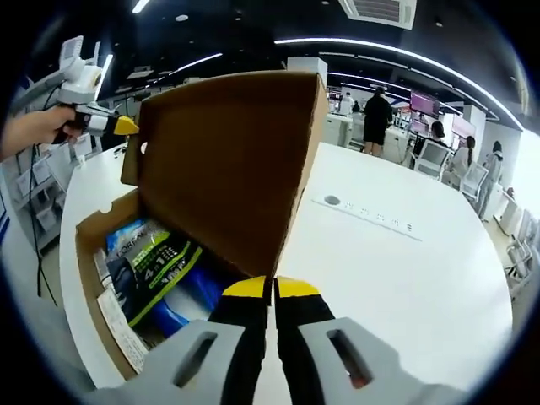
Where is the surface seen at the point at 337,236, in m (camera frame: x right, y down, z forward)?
(0.127, 0.070, 0.312)

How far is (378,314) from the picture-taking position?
17.3 cm

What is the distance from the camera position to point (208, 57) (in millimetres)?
4087

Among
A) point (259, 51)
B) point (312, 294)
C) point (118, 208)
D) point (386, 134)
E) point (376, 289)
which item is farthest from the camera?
point (259, 51)

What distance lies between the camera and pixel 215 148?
0.517 ft

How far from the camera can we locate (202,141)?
16.6 cm

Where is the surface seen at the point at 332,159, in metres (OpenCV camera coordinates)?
(0.260, -0.168, 0.693)

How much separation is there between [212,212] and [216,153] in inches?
2.25

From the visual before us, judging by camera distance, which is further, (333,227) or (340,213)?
(340,213)

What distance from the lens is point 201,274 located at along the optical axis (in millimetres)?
155

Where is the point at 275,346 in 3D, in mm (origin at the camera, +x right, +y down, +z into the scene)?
(6, 167, 151)

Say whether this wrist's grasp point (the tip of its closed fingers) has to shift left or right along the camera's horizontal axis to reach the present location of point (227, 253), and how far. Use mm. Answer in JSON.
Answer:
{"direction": "left", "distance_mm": 52}

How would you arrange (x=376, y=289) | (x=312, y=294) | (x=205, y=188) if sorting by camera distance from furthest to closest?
(x=376, y=289) > (x=205, y=188) > (x=312, y=294)

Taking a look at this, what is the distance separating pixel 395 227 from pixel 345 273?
19.9 centimetres

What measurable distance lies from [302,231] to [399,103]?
6.603 metres

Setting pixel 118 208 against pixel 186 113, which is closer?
pixel 186 113

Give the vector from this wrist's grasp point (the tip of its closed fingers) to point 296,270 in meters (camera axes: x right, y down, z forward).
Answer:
(0.028, 0.051, 0.121)

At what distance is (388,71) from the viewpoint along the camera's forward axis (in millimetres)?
3555

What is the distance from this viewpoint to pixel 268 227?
13.8 centimetres

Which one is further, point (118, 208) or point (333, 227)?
point (333, 227)

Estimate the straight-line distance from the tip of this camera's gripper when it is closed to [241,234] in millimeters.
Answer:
50

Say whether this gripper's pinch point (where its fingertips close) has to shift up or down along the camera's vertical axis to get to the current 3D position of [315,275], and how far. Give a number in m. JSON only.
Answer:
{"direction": "down", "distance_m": 0.057}

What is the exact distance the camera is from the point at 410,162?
1.963 m

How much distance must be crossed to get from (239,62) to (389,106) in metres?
5.271

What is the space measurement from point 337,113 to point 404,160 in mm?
3089

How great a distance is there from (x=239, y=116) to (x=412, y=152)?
9.232ft

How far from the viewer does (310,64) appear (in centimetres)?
421.1
